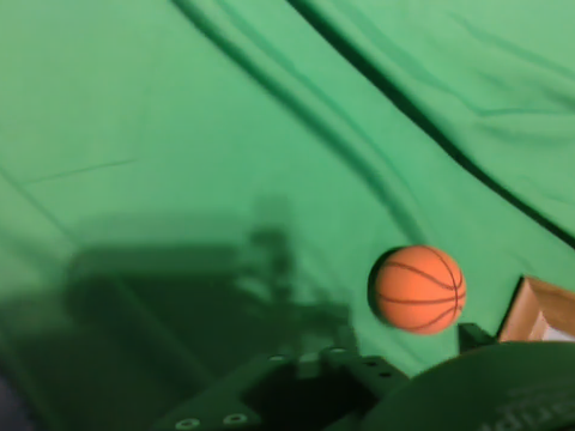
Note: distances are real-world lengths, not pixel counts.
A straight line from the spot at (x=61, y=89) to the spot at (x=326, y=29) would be 167 mm long.
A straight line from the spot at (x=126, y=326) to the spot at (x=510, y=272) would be 287 mm long.
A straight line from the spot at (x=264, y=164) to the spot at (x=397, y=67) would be 110 mm long.
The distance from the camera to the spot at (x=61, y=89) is 322 mm.
